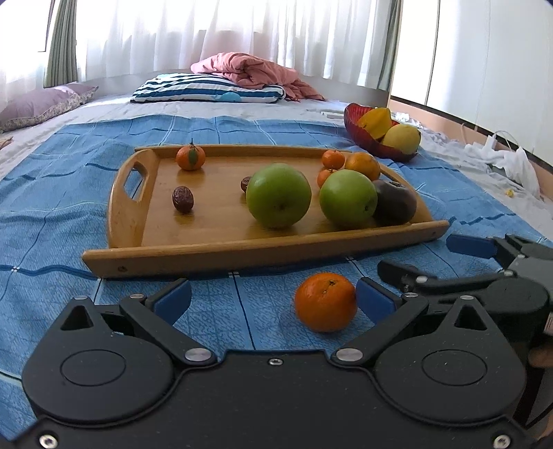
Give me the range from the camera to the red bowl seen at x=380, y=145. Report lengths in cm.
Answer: 53 cm.
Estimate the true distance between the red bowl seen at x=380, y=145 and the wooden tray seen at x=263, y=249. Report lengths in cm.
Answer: 46 cm.
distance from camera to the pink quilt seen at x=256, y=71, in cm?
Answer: 104 cm.
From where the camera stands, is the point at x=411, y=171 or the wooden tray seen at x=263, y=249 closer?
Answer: The wooden tray seen at x=263, y=249.
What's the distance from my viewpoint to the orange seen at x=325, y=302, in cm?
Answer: 15 cm.
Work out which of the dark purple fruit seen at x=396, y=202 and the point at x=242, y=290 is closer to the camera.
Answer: The point at x=242, y=290.
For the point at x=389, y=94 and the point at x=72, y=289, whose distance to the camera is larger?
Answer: The point at x=389, y=94.
